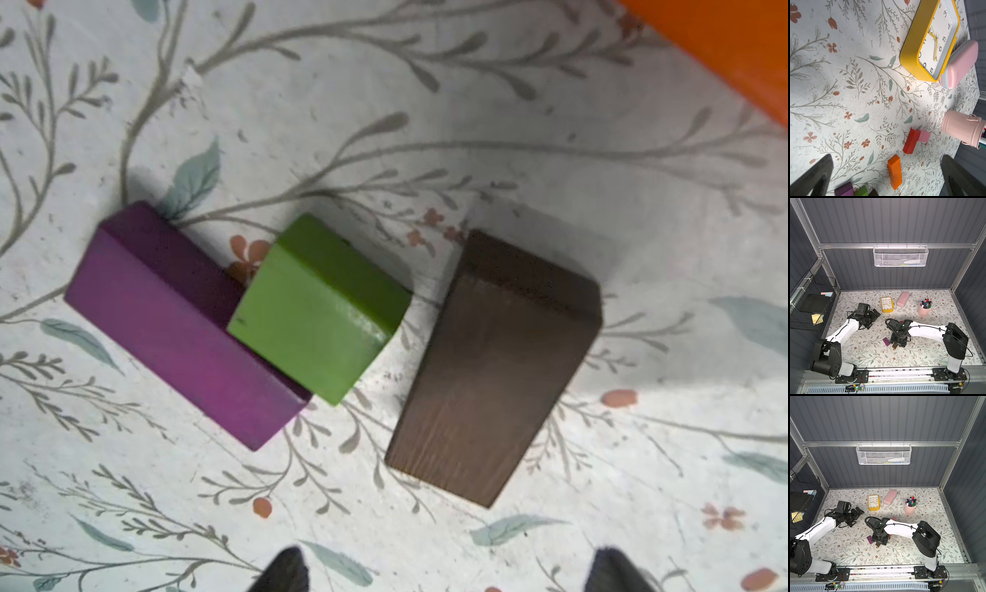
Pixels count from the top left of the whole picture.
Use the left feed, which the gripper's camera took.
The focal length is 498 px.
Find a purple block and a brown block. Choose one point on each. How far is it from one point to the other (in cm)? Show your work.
Purple block: at (182, 324), depth ≈ 11.6 cm
Brown block: at (494, 370), depth ≈ 10.4 cm
Difference in the image plane ≈ 7.2 cm
Depth difference = 11.6 - 10.4 = 1.2 cm
Distance = √(difference in the image plane² + depth difference²) = √(7.2² + 1.2²) = 7.3 cm
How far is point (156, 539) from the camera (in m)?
0.20
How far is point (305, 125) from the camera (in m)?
0.10
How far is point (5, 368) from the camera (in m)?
0.16
